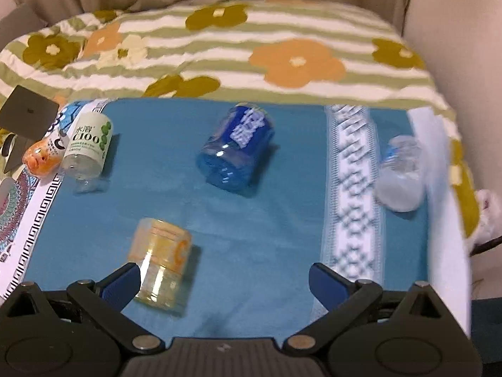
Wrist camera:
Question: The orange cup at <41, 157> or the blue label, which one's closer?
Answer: the blue label

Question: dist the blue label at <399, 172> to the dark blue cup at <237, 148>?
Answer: 18.6 cm

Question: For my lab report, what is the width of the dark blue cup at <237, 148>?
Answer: 5.9 cm

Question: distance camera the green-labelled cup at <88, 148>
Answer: 33.0 cm

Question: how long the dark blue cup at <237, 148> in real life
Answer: 11.0 cm

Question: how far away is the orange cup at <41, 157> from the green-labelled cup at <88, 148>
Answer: 10.4 cm

